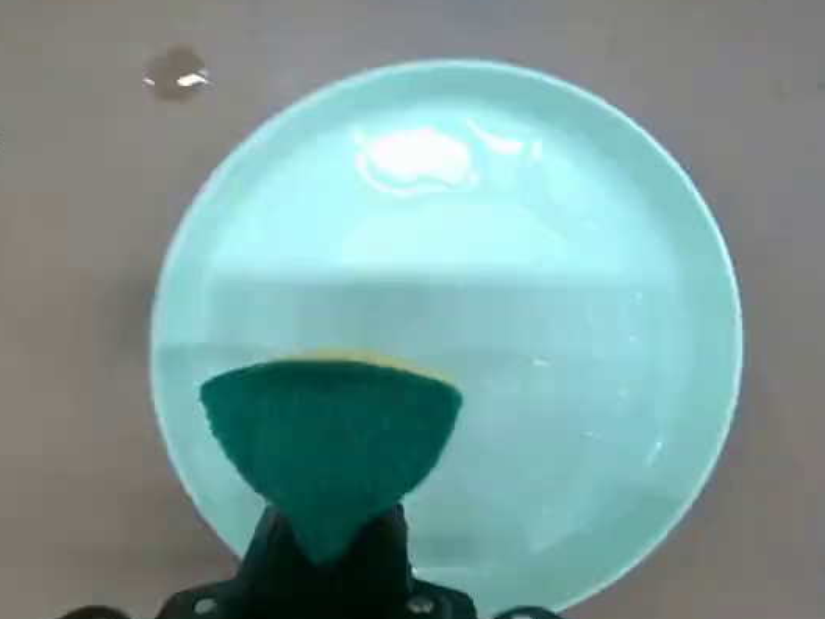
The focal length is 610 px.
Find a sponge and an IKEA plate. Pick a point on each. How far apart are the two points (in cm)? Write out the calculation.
Sponge: pixel (332, 444), depth ≈ 12.6 cm
IKEA plate: pixel (586, 360), depth ≈ 20.3 cm
Gap in the image plane ≈ 8.2 cm
Depth gap = 20.3 − 12.6 = 7.7 cm
Straight-line distance = √(gap in the image plane² + depth gap²) = √(8.2² + 7.7²) = 11.2 cm
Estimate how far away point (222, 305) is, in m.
0.20
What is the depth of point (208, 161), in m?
0.20
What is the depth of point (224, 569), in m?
0.23
